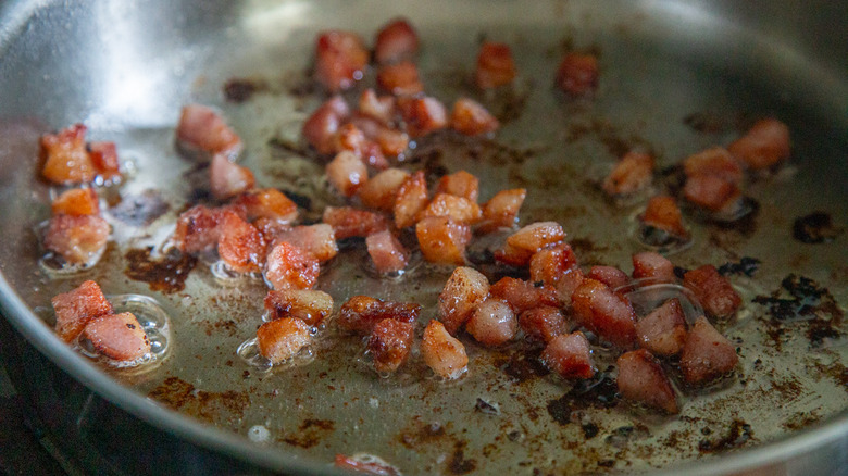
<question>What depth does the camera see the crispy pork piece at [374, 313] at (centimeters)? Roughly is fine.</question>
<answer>About 25 centimeters.</answer>
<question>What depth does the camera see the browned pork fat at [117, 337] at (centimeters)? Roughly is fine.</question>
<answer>About 25 centimeters.</answer>
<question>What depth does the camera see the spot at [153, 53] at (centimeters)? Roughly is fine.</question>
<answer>About 33 centimeters.</answer>
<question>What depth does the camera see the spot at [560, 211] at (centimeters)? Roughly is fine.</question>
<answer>About 29 centimeters.</answer>
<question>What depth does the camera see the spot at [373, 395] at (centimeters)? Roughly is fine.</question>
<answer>About 25 centimeters.</answer>
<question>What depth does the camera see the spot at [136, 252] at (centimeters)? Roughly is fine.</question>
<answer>About 28 centimeters.</answer>
